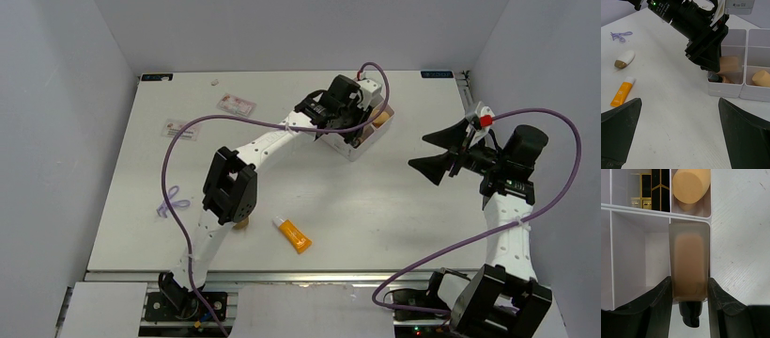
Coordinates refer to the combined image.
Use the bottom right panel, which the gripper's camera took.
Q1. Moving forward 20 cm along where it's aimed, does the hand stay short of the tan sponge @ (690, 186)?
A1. No

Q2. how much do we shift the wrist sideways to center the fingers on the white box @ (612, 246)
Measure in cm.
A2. left by 7.0

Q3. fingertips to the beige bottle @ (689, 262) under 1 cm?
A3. No

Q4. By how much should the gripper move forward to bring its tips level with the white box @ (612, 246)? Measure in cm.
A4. 1.5

